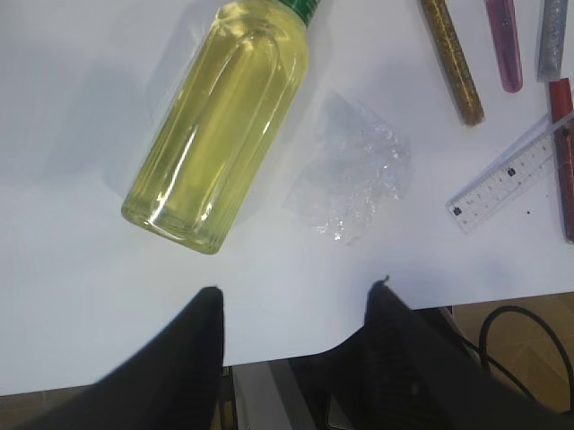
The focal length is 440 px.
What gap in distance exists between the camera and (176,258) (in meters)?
0.297

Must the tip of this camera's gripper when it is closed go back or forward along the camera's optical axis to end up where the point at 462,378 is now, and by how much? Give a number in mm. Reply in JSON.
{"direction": "back", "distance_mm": 44}

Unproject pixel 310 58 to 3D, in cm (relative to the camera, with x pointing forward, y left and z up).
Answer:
(30.2, -1.6, 9.7)

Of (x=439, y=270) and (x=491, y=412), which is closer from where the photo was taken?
(x=491, y=412)

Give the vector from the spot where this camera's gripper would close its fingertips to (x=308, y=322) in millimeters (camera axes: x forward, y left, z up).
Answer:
(200, -13, -56)

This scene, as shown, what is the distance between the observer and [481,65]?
32.8 cm

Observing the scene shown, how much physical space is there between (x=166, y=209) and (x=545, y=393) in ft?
5.070

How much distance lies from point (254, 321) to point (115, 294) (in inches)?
3.74

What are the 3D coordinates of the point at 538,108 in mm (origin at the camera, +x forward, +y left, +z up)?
(340, -192, 71)

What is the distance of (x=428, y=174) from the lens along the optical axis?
328 mm

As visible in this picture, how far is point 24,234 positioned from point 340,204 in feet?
0.676

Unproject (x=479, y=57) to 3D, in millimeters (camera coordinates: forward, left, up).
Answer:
(327, -141, 105)

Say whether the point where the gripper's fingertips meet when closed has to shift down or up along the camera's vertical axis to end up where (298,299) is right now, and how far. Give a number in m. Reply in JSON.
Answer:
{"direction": "down", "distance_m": 0.039}

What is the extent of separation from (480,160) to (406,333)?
278 mm

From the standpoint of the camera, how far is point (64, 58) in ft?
0.892

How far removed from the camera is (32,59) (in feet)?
0.881

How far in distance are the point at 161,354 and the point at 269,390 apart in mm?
738

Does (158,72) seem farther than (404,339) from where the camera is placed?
Yes

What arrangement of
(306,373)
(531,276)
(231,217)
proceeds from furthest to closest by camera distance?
1. (306,373)
2. (531,276)
3. (231,217)

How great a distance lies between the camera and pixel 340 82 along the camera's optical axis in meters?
0.308

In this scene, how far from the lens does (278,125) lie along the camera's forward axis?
0.252 meters

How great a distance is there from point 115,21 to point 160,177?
11.2cm

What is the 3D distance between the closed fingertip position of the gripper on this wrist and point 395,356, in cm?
3.4

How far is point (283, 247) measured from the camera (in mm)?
311

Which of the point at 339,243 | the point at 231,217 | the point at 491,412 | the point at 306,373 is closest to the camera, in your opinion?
the point at 491,412

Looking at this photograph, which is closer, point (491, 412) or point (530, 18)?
point (491, 412)

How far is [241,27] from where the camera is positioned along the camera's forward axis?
0.241 metres
